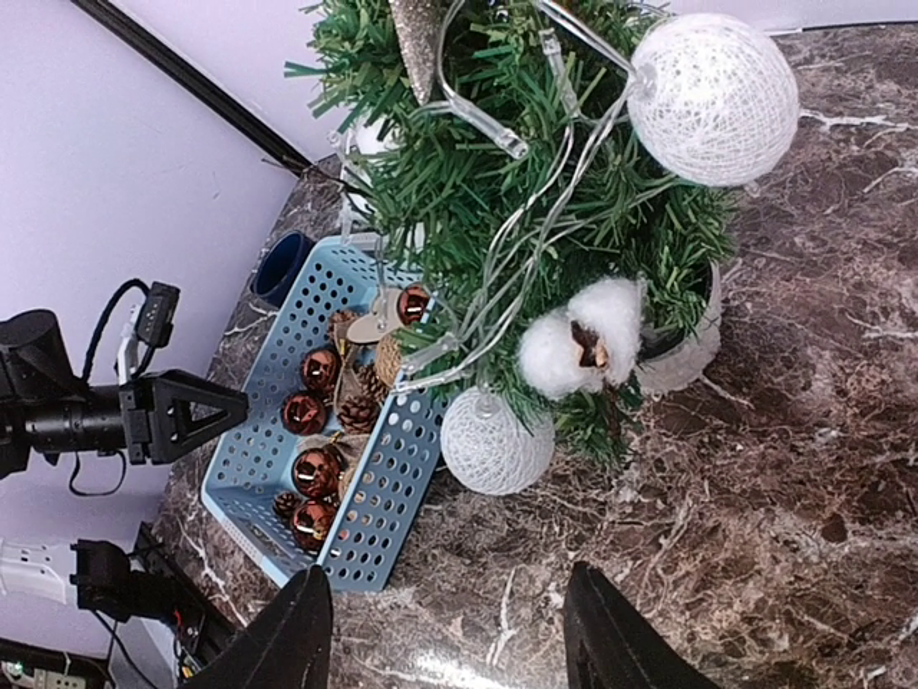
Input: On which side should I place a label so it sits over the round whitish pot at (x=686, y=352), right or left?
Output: right
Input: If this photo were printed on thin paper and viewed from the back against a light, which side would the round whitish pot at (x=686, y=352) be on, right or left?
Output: left
